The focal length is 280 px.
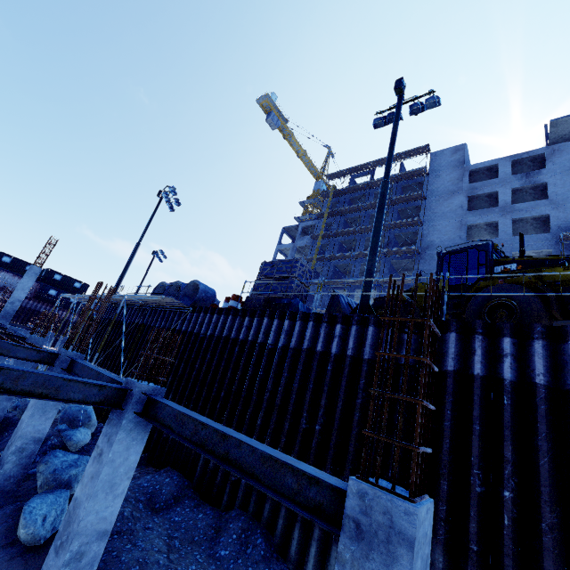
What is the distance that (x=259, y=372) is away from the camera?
9.66 m

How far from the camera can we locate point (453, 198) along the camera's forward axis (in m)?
34.4

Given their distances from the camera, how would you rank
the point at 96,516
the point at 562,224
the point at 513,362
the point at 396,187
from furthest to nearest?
the point at 396,187 > the point at 562,224 > the point at 513,362 > the point at 96,516

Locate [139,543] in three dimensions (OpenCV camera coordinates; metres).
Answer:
(-3.39, 6.02, 6.64)

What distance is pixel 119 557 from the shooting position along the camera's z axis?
614cm

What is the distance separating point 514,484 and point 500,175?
3742 cm

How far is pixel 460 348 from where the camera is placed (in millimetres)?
6562

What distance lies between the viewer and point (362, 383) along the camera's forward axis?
24.4 feet

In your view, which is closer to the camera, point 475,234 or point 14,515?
point 14,515

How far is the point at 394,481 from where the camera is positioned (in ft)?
8.30

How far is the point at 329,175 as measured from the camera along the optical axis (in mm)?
47938

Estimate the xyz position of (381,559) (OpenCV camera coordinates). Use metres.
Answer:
(0.78, 2.22, 2.30)

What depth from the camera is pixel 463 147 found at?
120 feet

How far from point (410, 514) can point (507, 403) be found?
473 centimetres

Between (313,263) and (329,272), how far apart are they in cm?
267

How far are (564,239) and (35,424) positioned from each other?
37.6 meters

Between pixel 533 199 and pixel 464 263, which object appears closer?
pixel 464 263

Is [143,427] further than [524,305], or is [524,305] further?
[524,305]

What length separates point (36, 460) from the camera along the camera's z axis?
32.7 feet

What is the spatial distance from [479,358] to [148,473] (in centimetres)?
1074

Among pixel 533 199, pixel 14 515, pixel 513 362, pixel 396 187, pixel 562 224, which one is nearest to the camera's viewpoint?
pixel 513 362

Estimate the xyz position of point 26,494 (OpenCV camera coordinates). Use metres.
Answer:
(-7.19, 5.83, 7.92)

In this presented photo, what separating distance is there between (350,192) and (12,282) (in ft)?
163
